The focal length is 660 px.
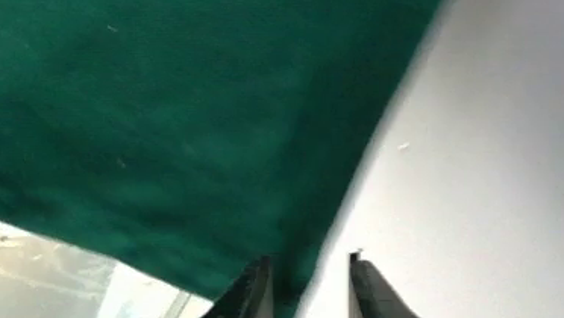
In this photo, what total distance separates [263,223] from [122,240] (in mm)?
49

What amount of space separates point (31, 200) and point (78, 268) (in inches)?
3.24

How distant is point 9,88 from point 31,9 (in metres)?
0.026

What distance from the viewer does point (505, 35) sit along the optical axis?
162mm

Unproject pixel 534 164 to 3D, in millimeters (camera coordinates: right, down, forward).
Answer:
(62, 1, 156)

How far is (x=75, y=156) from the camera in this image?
0.209m

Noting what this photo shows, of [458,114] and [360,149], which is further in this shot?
[360,149]

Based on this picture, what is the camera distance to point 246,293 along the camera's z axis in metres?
0.127

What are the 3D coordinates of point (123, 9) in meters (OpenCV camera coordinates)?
(-0.043, -0.040, 0.183)

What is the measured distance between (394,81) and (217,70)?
5.2 cm

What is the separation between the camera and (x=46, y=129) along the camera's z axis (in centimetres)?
20.3

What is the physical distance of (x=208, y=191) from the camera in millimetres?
211

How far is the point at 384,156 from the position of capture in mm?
200

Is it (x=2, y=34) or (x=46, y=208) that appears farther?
(x=46, y=208)

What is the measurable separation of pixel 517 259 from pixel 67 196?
141 millimetres

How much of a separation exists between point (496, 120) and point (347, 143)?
52 millimetres

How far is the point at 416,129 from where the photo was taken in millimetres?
189

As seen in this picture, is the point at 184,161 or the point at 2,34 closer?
the point at 2,34

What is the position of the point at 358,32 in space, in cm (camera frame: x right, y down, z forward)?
(2.2, -3.5, 18.4)

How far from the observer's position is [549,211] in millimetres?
153

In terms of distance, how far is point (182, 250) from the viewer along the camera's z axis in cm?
22.5
